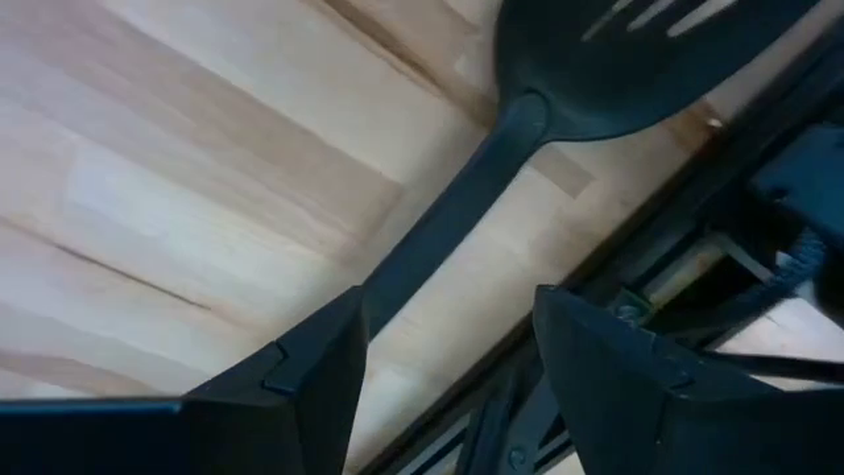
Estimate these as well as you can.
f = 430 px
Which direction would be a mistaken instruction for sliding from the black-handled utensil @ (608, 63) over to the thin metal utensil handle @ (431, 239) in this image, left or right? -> Right
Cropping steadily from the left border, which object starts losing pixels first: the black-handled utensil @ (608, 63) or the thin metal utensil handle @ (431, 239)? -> The thin metal utensil handle
